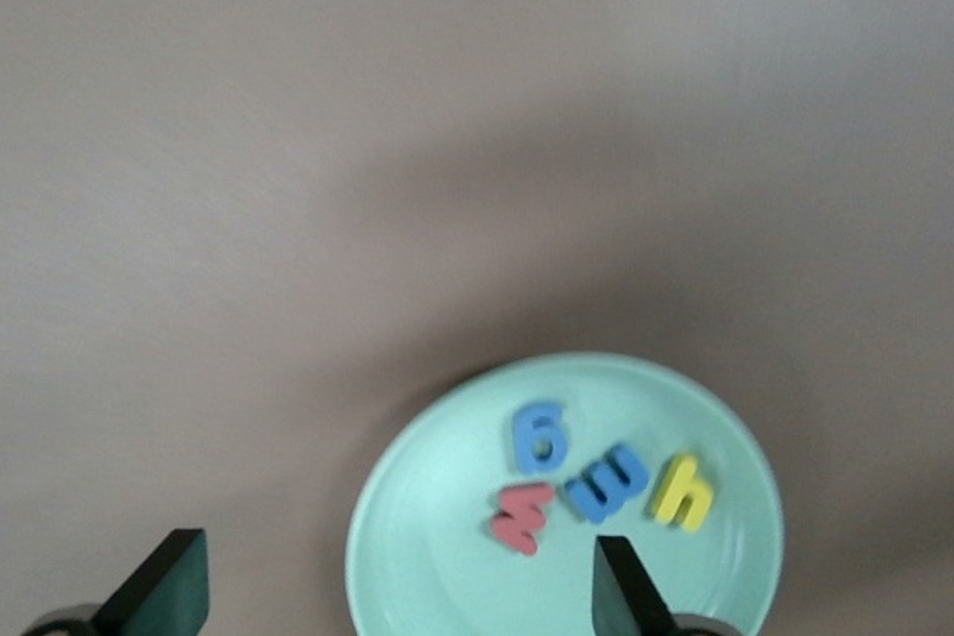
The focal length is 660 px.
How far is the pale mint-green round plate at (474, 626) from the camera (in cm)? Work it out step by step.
True size ≈ 19.7 cm
Opposite edges: (354, 621), (757, 445)
Apparent size = √((757 - 354)² + (621 - 445)²) = 440 px
Distance = focal length × true size / apparent size = 660 × 19.7 / 440 = 29.6 cm
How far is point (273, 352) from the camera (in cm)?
29.6
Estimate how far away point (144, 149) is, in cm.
27.6
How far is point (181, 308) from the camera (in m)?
0.290
